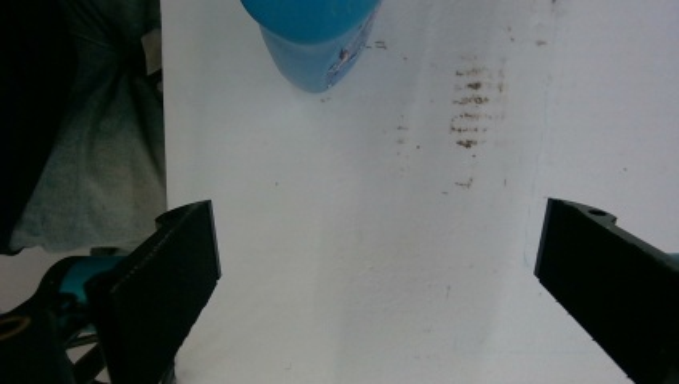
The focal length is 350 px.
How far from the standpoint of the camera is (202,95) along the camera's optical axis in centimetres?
26.6

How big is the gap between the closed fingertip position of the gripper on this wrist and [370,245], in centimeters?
18.5

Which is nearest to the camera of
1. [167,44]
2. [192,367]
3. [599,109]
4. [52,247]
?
[167,44]

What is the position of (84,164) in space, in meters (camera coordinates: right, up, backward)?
(-0.253, 0.027, -0.342)

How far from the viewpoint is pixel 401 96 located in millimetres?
272

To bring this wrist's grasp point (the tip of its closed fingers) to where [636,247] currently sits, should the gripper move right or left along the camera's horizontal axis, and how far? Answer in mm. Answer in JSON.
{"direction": "right", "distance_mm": 50}

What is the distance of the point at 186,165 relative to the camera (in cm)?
27.5

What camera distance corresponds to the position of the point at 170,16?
0.256 m

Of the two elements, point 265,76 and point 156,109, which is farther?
point 156,109

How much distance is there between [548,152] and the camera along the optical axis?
28.6 cm

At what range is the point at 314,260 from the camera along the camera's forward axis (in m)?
0.293

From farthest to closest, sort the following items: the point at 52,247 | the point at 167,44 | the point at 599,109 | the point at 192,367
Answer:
the point at 52,247
the point at 192,367
the point at 599,109
the point at 167,44

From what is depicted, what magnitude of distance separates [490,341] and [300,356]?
17.3 cm

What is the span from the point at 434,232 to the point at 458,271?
0.137ft

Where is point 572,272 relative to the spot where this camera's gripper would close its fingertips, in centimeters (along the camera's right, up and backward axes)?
(4.9, -1.4, 2.7)

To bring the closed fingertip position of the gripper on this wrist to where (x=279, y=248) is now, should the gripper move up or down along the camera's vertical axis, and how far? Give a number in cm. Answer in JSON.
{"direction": "down", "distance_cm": 4.1}

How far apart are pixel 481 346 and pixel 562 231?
271mm

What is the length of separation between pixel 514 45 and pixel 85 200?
1.359 feet

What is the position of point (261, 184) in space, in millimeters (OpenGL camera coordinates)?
(-62, 5, -280)

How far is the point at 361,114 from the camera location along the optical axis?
0.273 metres

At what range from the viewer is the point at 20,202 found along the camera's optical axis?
325 mm

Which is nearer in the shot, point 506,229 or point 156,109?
point 506,229

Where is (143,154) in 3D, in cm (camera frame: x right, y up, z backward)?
(-20.3, 3.8, -36.0)

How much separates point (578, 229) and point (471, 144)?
8.23 inches

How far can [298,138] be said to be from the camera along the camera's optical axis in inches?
10.81

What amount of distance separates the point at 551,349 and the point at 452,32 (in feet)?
0.969
